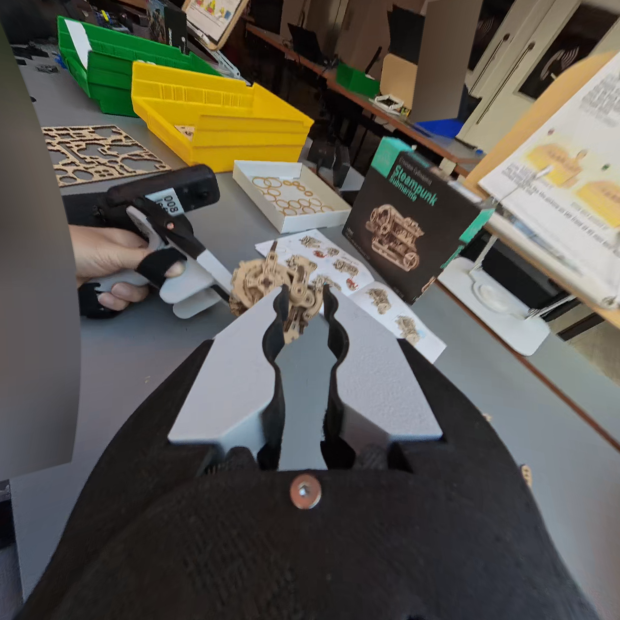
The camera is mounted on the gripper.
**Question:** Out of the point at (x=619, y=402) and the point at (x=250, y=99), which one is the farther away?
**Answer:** The point at (x=250, y=99).

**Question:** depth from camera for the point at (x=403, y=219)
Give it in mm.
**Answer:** About 396 millimetres.

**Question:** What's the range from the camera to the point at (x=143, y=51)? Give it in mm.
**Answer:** About 652 millimetres.

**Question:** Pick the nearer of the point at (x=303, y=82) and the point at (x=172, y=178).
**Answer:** The point at (x=172, y=178).

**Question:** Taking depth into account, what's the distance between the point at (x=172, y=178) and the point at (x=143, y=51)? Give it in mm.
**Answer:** About 680 millimetres.

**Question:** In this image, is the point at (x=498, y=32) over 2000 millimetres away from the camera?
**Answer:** Yes.

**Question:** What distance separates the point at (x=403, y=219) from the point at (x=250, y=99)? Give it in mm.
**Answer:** About 551 millimetres.

